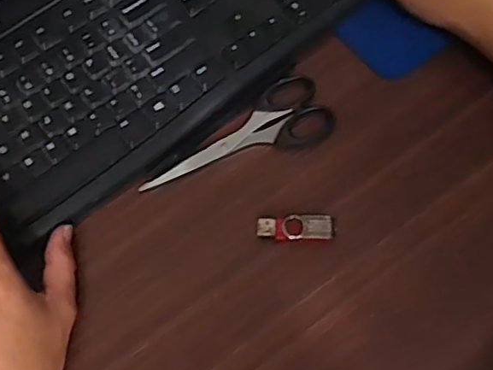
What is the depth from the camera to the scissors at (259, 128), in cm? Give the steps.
Edge pixels: (143, 184), (333, 129)
True size across the view ≈ 14.9 cm
Size in pixels = √((333 - 143)² + (184 - 129)²) = 198 px
Focal length ≈ 580 px
Distance from the camera = focal length × true size / size in pixels = 580 × 14.9 / 198 = 43.6 cm
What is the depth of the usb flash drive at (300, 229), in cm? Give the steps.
Edge pixels: (256, 227), (335, 227)
True size across the view ≈ 5.5 cm
Size in pixels = 335 - 256 = 79 px
Distance from the camera = focal length × true size / size in pixels = 580 × 5.5 / 79 = 40.4 cm
